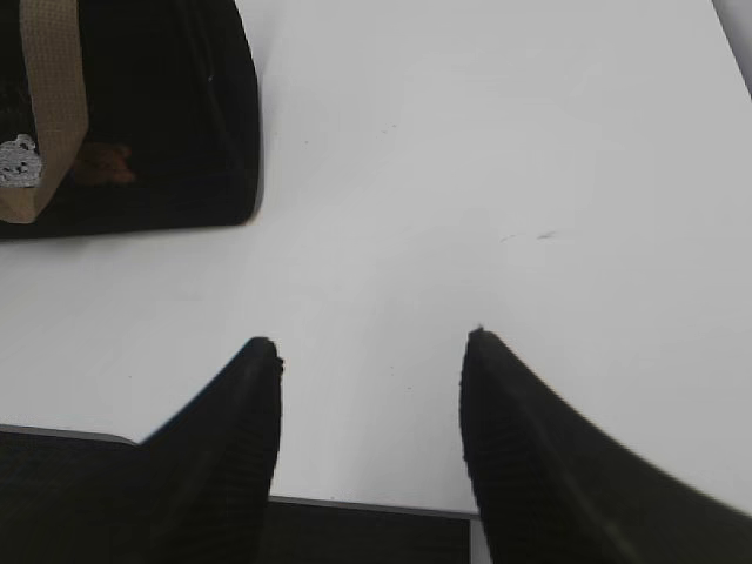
Taking the tan webbing handle @ <51, 35> as reference, the bag @ <168, 153> appears on the right side in the photo.
The way the tan webbing handle @ <51, 35> must go, vertically in the frame, to land at the bag @ <168, 153> is down.
